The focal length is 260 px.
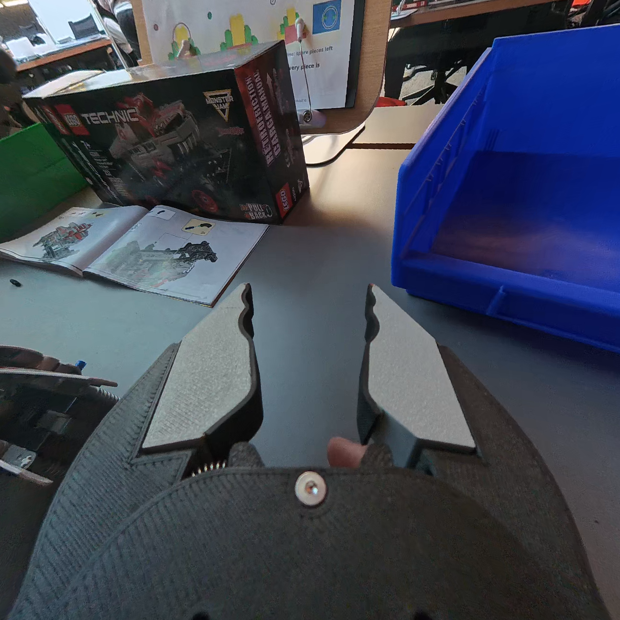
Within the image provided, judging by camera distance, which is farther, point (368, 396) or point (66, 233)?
point (66, 233)

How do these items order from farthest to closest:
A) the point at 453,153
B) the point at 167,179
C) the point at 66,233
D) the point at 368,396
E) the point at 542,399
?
the point at 66,233 > the point at 167,179 > the point at 453,153 > the point at 542,399 > the point at 368,396

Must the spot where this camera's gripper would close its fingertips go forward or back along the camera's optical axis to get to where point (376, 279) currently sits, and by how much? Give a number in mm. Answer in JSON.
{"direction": "forward", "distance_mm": 78}

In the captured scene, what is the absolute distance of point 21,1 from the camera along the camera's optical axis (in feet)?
10.658

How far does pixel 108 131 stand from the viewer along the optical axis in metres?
0.294

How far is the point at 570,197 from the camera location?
25.2 cm

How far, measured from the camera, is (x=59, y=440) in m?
0.125

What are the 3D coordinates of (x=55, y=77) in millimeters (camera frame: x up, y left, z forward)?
(2148, 2345, 2398)

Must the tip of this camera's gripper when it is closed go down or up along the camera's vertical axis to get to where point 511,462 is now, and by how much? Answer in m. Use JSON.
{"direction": "down", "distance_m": 0.048}

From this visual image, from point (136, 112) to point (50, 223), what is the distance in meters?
0.286

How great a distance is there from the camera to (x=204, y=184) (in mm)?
301

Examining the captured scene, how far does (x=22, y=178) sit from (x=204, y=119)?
0.386 metres

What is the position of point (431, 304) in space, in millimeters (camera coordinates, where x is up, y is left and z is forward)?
(4, -96, 206)

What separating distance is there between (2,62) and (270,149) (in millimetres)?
419

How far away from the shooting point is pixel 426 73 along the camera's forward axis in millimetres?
2361

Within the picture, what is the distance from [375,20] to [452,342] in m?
0.328

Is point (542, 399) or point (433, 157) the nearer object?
point (542, 399)

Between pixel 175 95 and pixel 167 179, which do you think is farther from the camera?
pixel 167 179

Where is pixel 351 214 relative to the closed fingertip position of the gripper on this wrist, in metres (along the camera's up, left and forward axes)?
(0.094, -0.048, 0.144)

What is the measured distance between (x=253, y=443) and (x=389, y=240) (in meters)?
0.214

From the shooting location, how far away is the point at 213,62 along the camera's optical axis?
23.1 cm

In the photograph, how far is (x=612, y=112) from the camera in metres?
0.258

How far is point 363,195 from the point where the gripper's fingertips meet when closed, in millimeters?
218

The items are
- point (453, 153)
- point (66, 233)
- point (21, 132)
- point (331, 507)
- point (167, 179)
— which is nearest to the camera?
point (331, 507)

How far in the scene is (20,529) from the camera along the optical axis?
0.156 meters

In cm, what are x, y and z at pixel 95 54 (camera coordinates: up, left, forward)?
(240.1, 201.3, 244.0)

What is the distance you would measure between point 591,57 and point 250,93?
1.038 feet
